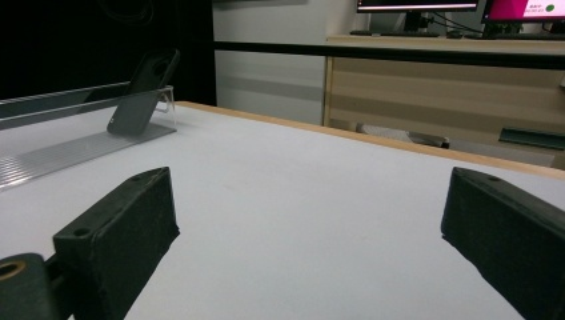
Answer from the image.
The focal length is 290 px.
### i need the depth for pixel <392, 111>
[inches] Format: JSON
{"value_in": 56.5}

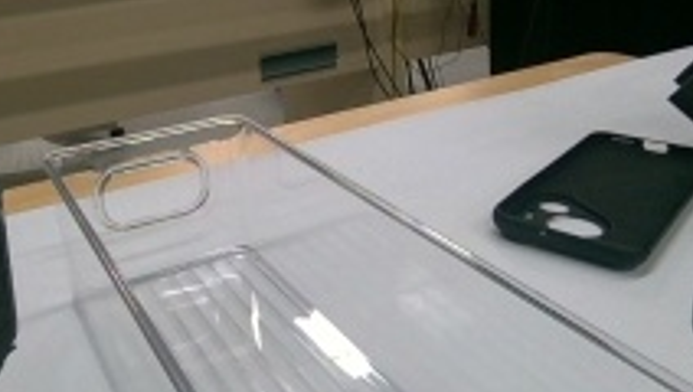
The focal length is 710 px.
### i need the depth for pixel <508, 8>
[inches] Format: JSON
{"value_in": 63.9}

